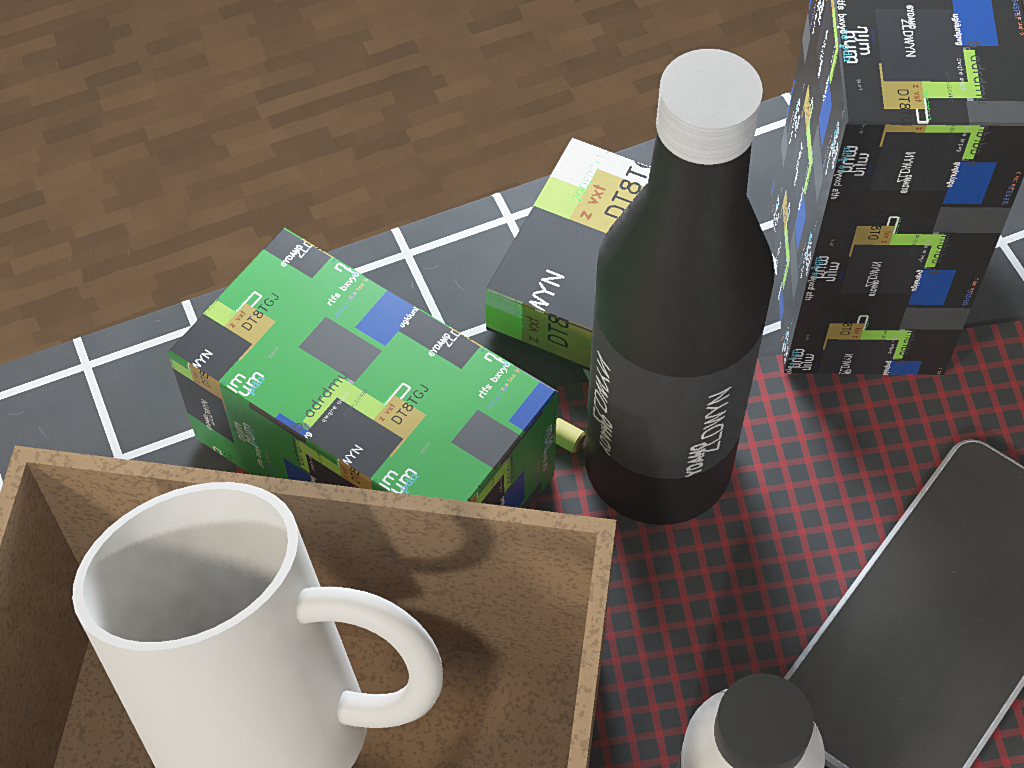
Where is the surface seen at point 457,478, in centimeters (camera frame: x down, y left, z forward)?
(3.4, 2.0, 63.9)

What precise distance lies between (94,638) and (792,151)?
0.36 metres

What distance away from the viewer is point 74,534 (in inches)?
24.88

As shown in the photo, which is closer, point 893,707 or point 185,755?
point 185,755

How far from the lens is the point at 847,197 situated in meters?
0.63

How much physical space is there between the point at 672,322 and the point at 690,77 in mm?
91

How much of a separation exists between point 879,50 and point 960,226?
7.6 centimetres

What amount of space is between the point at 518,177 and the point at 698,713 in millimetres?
1396

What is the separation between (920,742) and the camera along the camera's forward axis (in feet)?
2.14

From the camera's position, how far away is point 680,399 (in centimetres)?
62.0

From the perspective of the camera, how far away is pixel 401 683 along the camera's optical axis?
0.67m

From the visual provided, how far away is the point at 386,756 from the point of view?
65.6 cm

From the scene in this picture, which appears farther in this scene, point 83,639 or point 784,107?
point 784,107

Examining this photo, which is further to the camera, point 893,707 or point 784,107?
point 784,107

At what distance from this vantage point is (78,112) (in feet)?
6.53

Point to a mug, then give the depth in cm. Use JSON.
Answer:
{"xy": [251, 662], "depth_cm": 50.0}

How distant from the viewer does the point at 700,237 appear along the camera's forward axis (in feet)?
1.84

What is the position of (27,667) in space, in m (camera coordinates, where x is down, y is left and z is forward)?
(0.097, 0.166, 0.611)
